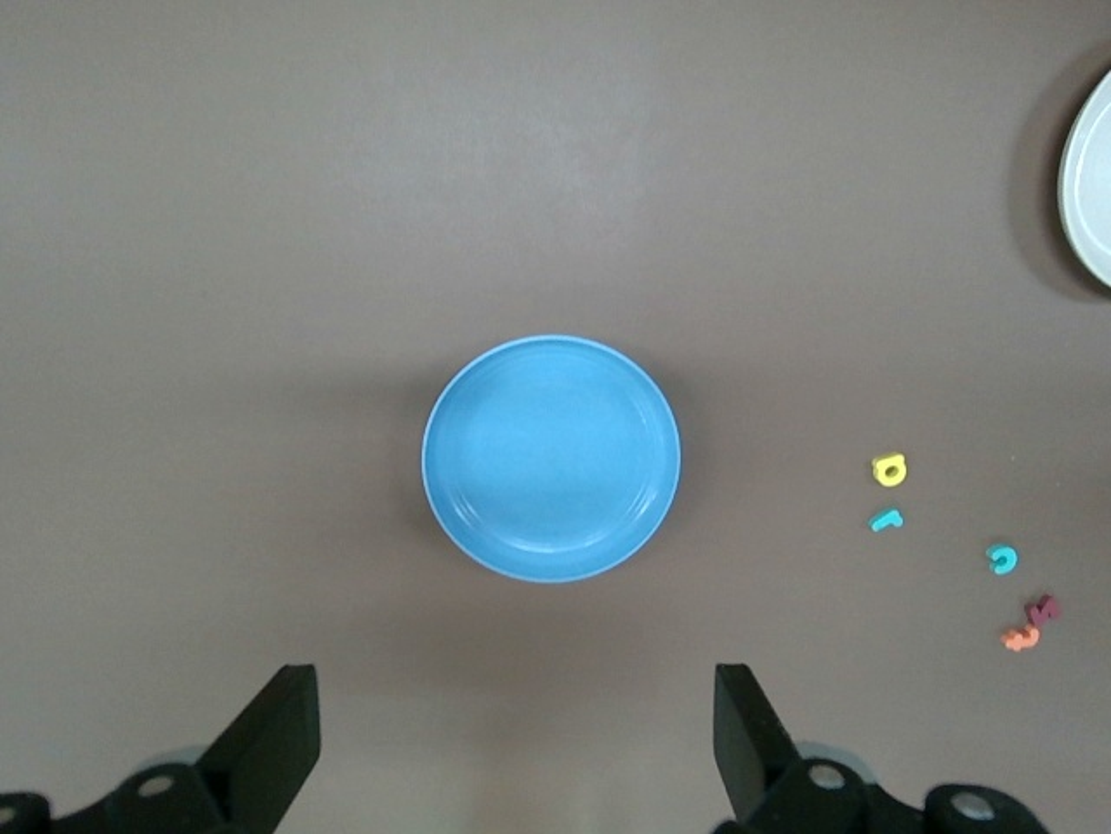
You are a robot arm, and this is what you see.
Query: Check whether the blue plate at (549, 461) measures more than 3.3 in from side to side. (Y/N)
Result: Y.
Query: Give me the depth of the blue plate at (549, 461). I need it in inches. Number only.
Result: 21.1
